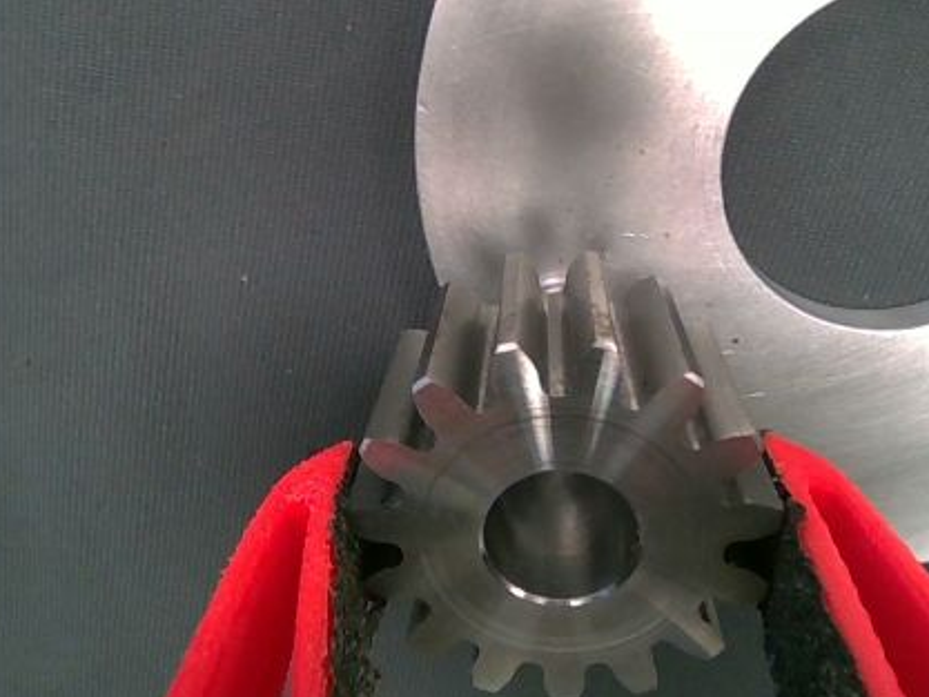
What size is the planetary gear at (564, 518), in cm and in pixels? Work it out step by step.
True span ~ 5.0 cm
Edges: (461, 286), (642, 691)
Span in pixels = sqrt((642 - 461)**2 + (691 - 286)**2) = 444 px
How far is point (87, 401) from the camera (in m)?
0.149
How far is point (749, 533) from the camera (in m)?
0.083
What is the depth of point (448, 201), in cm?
12.1
